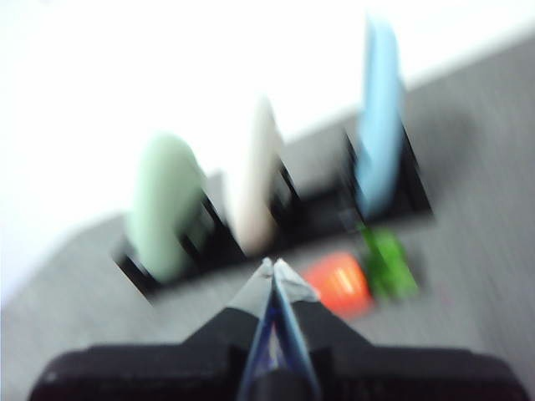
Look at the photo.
If the camera pans steadily, which direction, right or left, makes the blue plate at x=381, y=124 drop out of view soonest? left
Should a rope on the blue plate at x=381, y=124 be pulled rightwards to centre it in the frame? no
